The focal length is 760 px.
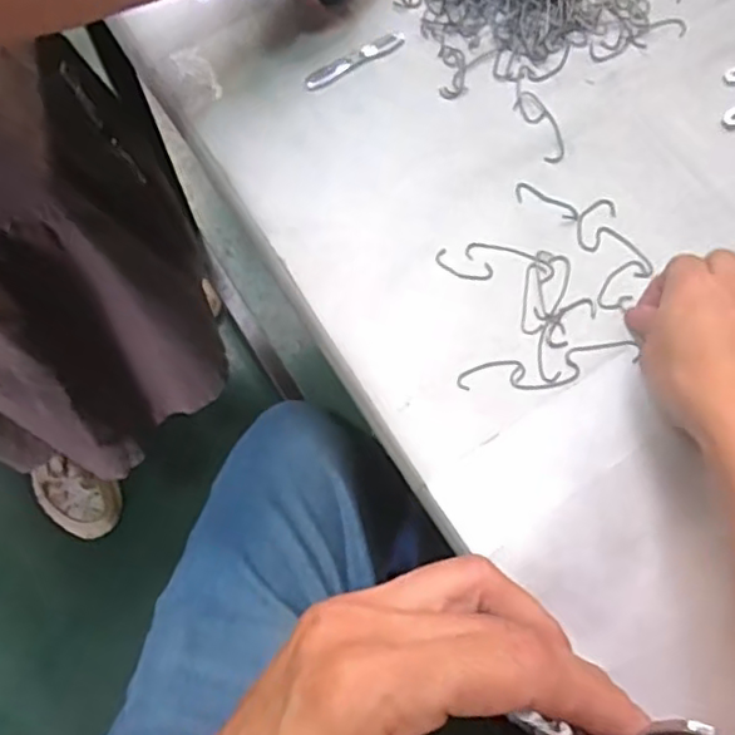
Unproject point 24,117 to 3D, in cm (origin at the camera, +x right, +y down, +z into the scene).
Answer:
(-22.9, -16.7, 51.0)

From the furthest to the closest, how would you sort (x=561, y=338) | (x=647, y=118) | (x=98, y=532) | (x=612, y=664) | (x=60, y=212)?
(x=98, y=532), (x=60, y=212), (x=647, y=118), (x=561, y=338), (x=612, y=664)

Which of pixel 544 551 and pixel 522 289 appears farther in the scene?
pixel 522 289

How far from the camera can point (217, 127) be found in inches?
17.97

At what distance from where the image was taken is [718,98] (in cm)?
46.2

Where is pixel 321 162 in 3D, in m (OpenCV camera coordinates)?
(-0.027, -0.121, 0.451)

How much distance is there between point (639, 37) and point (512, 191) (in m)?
0.139

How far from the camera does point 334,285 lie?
42.0cm

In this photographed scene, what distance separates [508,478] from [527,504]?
0.016m

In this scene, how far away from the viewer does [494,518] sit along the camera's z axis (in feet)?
1.270

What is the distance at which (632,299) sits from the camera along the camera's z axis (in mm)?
420

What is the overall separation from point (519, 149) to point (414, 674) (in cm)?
35.0

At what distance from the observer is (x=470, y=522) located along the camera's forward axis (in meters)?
0.387

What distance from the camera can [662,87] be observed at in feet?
1.529

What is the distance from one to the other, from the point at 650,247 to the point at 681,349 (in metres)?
0.115

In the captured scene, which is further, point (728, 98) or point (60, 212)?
point (60, 212)

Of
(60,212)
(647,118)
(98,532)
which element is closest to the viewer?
(647,118)

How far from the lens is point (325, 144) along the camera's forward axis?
0.455m

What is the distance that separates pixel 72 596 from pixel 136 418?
315 millimetres

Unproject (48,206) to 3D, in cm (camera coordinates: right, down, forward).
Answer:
(-23.6, -11.9, 56.3)

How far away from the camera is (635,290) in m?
0.423

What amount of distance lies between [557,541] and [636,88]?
0.279 meters
